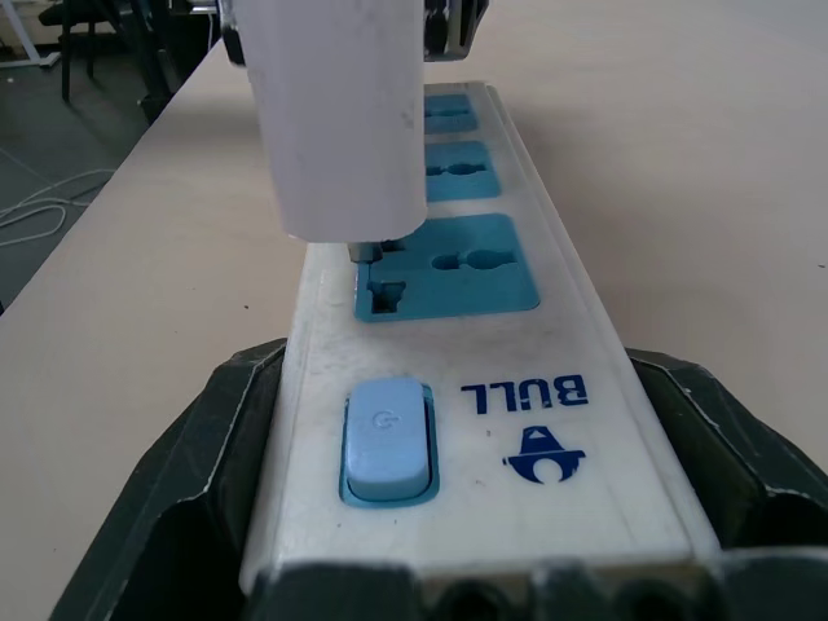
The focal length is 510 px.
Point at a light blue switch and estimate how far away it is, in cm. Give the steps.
Position in the image: (384, 439)
Opposite edges: (380, 379), (388, 500)
Size in the image = sqrt((388 - 380)**2 + (500 - 379)**2) = 121 px
Real size ~ 1.7 cm
Depth = focal length * real size / size in the image = 510 * 1.7 / 121 = 7.2 cm
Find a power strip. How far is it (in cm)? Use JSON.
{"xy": [472, 377], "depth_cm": 7.5}
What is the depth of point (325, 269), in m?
0.099
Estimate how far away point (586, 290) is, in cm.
9.2
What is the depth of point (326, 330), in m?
0.086
